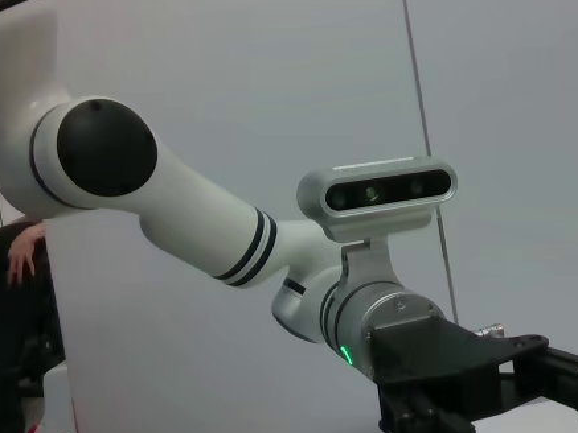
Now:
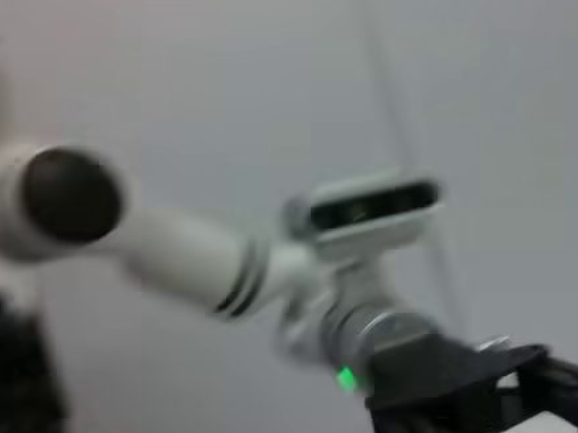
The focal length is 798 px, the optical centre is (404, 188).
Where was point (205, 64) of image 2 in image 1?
[257, 18]
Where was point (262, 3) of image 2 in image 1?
out of view
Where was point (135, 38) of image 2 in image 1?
out of view
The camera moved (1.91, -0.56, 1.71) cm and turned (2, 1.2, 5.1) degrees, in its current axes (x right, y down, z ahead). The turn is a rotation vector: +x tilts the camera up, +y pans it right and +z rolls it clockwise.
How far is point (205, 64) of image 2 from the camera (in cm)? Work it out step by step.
Match in image 1: (257, 18)
Lens distortion: small
With the camera's turn undone = (257, 18) rotated by (-2, -1.2, -5.1) degrees = (227, 61)
Shift in x = 227 − 205 = 22 px
Pixels from centre = 227 − 404 = -177 px
Depth = (focal length × move right − pixels from centre × move ahead) ÷ shift = (798 × 1.91 − (-177) × 1.71) ÷ 22 = (1524.18 − (-302.67)) ÷ 22 = 1826.85 ÷ 22 = 83.0 cm
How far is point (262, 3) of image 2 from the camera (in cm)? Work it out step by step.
Match in image 1: out of view, so can't triangulate
Depth ≈ 85.4 cm
